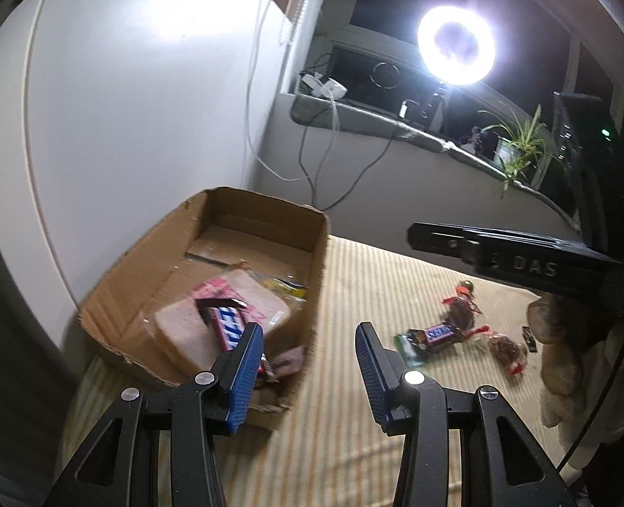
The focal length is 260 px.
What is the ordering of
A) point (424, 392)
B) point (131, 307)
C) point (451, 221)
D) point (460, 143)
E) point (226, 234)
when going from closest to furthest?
1. point (424, 392)
2. point (131, 307)
3. point (226, 234)
4. point (451, 221)
5. point (460, 143)

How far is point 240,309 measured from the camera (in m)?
0.196

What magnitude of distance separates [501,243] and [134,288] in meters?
0.275

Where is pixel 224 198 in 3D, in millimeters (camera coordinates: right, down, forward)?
(-120, -77, 340)

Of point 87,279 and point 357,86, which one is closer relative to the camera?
point 87,279

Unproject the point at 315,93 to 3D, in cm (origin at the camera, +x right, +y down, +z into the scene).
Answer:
(1.1, -46.2, 64.5)

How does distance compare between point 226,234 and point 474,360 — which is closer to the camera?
point 474,360

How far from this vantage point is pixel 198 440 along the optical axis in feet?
0.156

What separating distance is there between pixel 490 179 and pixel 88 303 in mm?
897

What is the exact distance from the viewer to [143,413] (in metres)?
0.054

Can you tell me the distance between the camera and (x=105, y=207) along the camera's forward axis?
16.2cm

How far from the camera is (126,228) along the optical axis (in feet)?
0.657

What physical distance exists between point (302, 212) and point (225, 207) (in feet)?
0.365

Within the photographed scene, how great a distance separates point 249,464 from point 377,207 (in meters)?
0.693

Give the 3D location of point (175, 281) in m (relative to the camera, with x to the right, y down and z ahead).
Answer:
(-0.150, 0.030, 0.255)

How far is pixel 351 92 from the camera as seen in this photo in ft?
4.033

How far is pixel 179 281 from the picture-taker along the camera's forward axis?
0.846 feet

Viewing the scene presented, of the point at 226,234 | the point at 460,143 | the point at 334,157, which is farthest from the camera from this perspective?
the point at 460,143

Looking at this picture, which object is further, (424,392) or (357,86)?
(357,86)

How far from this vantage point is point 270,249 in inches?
13.56

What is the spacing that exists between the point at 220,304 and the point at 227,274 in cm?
5.0

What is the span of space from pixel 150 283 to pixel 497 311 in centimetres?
51.0

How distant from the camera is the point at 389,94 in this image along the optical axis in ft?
3.961
